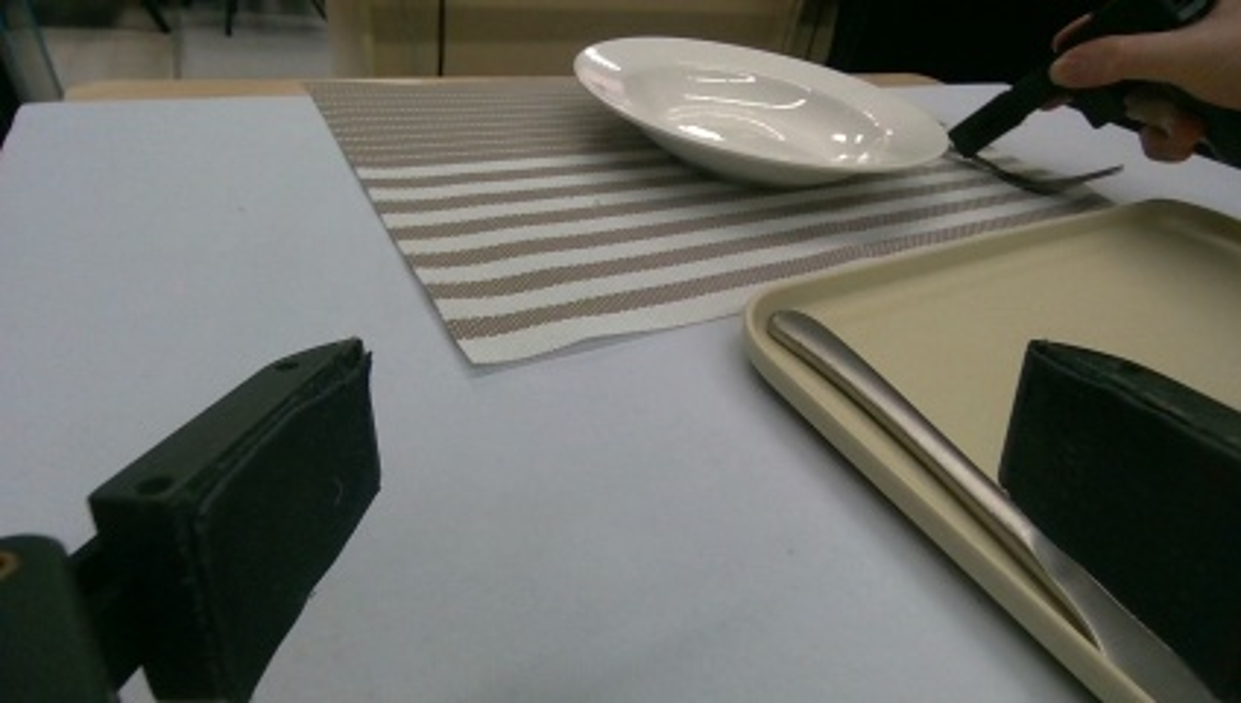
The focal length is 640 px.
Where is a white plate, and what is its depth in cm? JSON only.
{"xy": [762, 109], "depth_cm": 42.3}
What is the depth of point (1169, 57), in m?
0.32
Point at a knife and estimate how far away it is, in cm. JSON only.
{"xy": [940, 473], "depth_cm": 18.1}
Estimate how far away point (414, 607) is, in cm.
13.8
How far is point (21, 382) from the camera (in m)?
0.17
